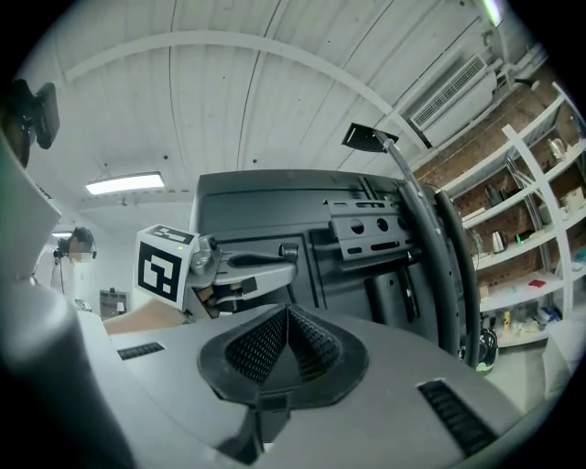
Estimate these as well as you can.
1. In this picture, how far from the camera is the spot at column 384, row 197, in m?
I'd say 0.418 meters.
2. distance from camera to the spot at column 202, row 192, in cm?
Around 33.6 centimeters.
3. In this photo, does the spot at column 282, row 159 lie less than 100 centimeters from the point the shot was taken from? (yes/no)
no
